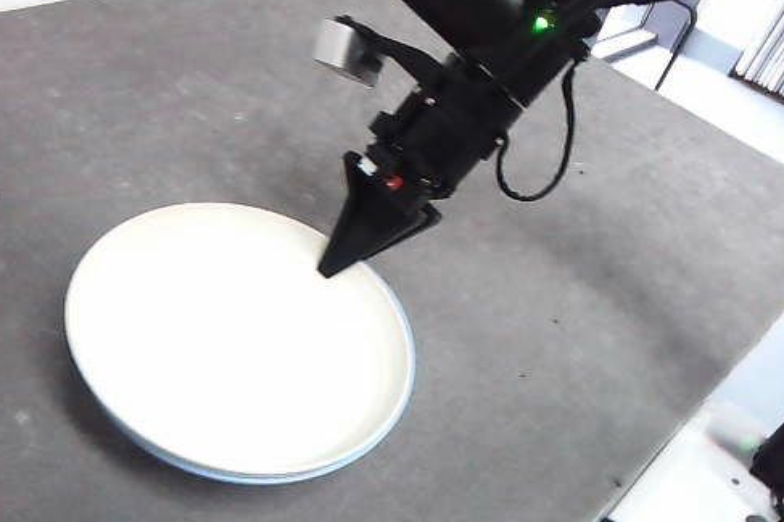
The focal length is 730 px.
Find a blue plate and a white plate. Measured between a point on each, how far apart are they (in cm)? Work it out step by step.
Blue plate: pixel (392, 416), depth ≈ 46.5 cm
White plate: pixel (231, 337), depth ≈ 49.3 cm
Gap across the image ≈ 11.8 cm
Depth gap = 49.3 - 46.5 = 2.8 cm
Total distance = √(gap across the image² + depth gap²) = √(11.8² + 2.8²) = 12.1 cm
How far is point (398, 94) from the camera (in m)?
0.83
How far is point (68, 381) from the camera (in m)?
0.48
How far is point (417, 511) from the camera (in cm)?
47.0
